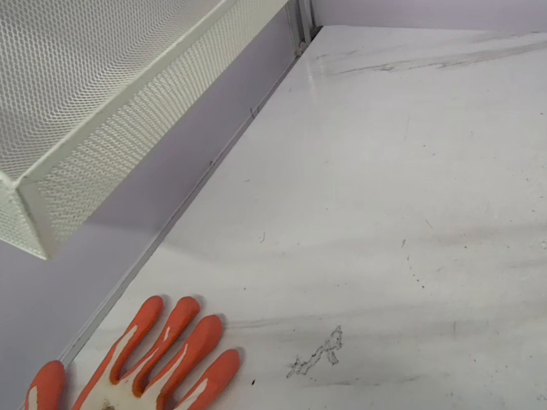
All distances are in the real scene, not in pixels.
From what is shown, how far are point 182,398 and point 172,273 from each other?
10.9 centimetres

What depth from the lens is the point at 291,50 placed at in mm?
615

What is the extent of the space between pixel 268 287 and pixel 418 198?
14.3 cm

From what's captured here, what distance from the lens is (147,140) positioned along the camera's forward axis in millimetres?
232

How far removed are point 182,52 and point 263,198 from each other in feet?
0.655

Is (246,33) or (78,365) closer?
(246,33)

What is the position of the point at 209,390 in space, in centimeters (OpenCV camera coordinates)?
(-3.9, 10.8, 26.5)

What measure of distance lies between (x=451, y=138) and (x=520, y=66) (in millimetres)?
128

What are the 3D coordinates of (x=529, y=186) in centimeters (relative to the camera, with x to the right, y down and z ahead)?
(20.6, -1.4, 32.9)

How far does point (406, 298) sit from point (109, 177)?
0.206 metres

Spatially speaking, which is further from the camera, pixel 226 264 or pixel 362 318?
pixel 226 264

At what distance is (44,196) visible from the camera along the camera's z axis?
0.561 ft

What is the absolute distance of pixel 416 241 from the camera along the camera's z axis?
32.2 centimetres

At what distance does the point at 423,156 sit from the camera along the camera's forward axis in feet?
1.245

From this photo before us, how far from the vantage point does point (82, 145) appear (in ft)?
0.577

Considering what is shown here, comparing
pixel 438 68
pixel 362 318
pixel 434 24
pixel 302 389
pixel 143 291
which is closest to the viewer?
pixel 302 389

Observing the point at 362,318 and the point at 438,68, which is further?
the point at 438,68

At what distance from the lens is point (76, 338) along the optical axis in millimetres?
371

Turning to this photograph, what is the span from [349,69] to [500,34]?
0.174 meters

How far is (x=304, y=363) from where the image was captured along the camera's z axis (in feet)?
0.926

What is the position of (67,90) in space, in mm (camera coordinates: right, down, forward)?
(-142, -74, 302)

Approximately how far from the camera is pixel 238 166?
0.432 metres

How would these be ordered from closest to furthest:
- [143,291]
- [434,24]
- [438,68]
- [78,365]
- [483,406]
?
[483,406]
[78,365]
[143,291]
[438,68]
[434,24]
